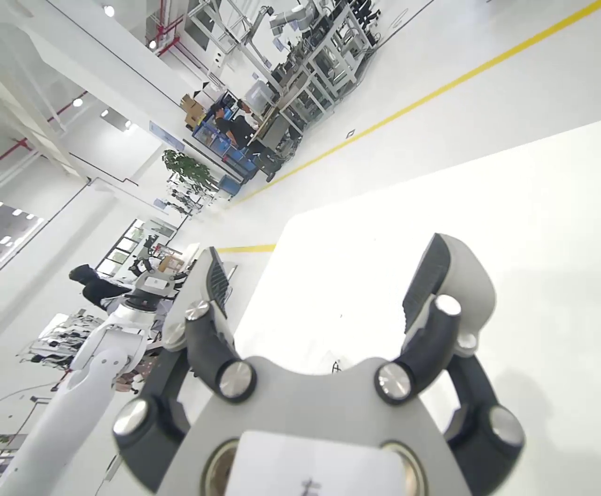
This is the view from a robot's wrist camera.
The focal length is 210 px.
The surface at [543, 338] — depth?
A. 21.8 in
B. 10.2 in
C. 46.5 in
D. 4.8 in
B. 10.2 in

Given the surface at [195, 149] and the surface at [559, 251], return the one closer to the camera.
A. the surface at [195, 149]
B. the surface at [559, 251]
B. the surface at [559, 251]

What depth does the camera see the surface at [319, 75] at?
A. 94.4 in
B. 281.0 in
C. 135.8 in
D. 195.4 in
C. 135.8 in

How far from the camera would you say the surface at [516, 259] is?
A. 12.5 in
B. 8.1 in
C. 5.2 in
A. 12.5 in

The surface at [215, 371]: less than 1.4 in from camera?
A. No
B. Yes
A. No

